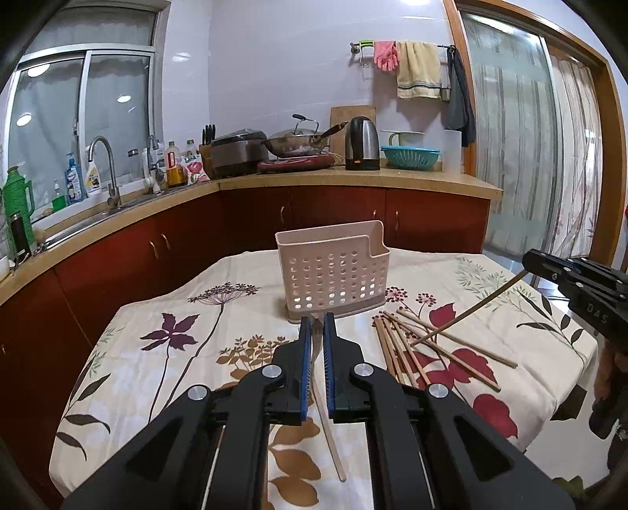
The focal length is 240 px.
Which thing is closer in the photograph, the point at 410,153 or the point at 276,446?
the point at 276,446

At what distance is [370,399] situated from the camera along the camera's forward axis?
0.204 feet

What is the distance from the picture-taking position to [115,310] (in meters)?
0.568

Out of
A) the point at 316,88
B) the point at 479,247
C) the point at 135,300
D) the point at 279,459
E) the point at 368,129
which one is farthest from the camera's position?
the point at 316,88

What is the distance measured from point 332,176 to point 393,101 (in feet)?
2.407

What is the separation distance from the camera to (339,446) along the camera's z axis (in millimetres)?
207

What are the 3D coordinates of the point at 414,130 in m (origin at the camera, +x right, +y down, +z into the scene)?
(0.538, -0.723, 1.081)

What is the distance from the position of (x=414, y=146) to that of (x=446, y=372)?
1025 millimetres

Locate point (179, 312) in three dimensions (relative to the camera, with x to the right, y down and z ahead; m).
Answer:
(-0.285, 0.101, 0.442)

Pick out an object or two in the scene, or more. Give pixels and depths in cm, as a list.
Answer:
- floral tablecloth [157,353]: 33.0 cm
- kettle [362,143]: 85.3 cm

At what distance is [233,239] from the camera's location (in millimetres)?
1106

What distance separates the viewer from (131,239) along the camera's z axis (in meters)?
0.619

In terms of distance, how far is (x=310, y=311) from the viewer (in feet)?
1.326

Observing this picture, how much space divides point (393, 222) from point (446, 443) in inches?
32.37

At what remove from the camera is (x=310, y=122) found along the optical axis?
93.9cm

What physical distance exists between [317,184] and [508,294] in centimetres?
69.9

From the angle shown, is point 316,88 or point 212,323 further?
point 316,88

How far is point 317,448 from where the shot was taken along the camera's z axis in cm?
20.7
